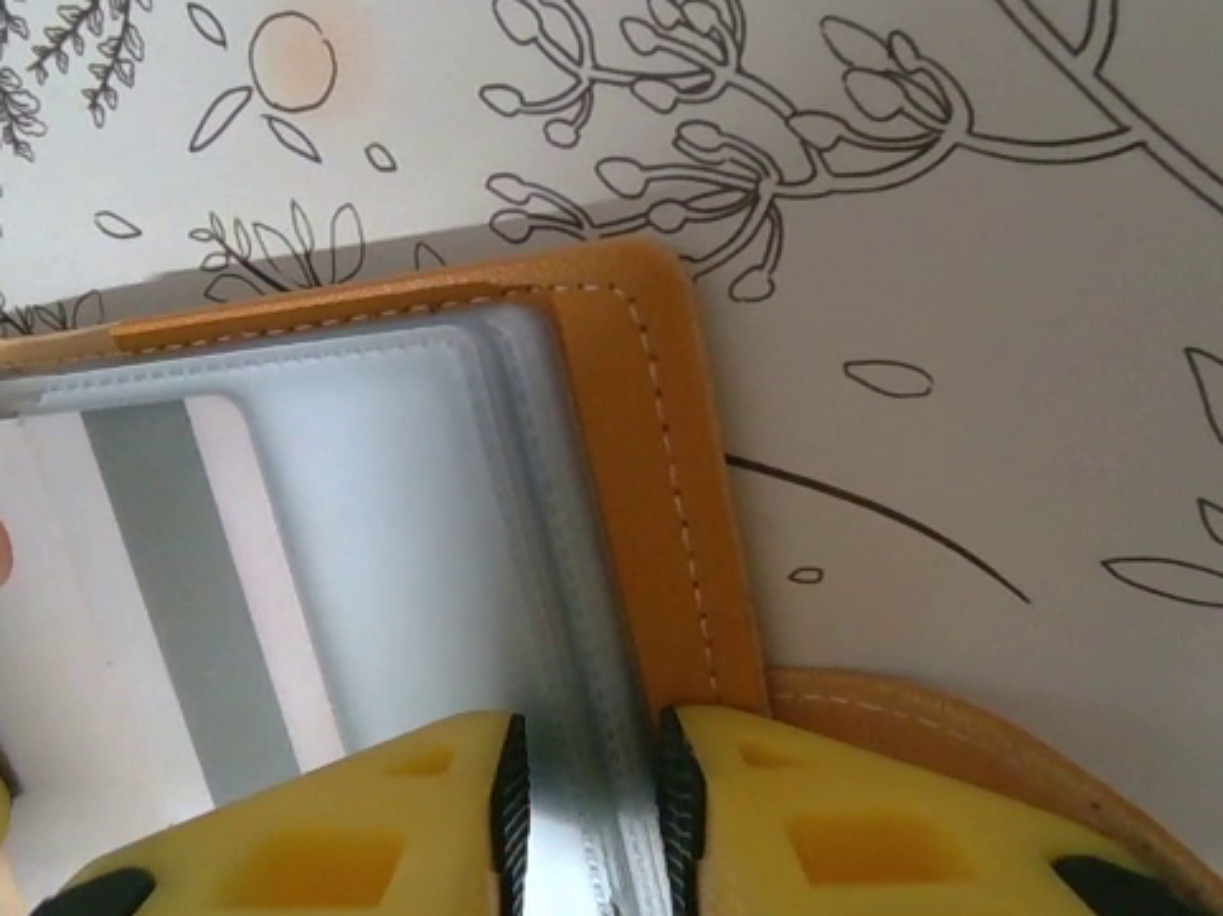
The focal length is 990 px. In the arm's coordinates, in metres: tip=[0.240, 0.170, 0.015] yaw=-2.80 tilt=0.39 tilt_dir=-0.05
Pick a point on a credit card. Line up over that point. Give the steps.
Credit card: pixel (97, 554)
Spot straight below the gripper: (598, 752)
Offset right in the picture ≈ -0.055 m
Offset up in the picture ≈ 0.013 m
Picture right, in the arm's axes = (cos(yaw), sin(yaw)) = (cos(-2.80), sin(-2.80)) = (-0.942, -0.335)
Picture up, in the arm's axes = (-sin(yaw), cos(yaw)) = (0.335, -0.942)
Move = offset right × picture right + offset up × picture up = -0.055 × (-0.942, -0.335) + 0.013 × (0.335, -0.942) = (0.056, 0.006) m
New position = tip + move = (0.240, 0.170) + (0.056, 0.006) = (0.296, 0.176) m
Length of the move = √(0.056² + 0.006²) = 0.056 m
Lined up to begin with (within 0.02 m)? 0.056 ≥ 0.02, so no
